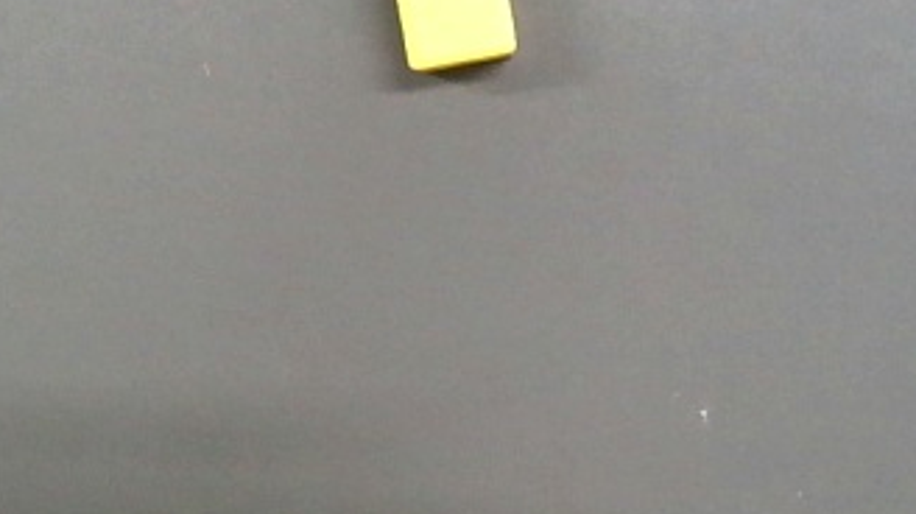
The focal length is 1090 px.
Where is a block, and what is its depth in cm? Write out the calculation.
Pixel: (453, 6)
Endpoints: (393, 19), (512, 0)
Apparent size = √((512 − 393)² + (19 − 0)²) = 121 px
Actual size ≈ 5.4 cm
Depth = focal length × actual size ÷ apparent size = 1090 × 5.4 ÷ 121 = 48.6 cm
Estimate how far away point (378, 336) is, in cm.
56.3
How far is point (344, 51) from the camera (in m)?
0.541
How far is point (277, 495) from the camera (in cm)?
57.9
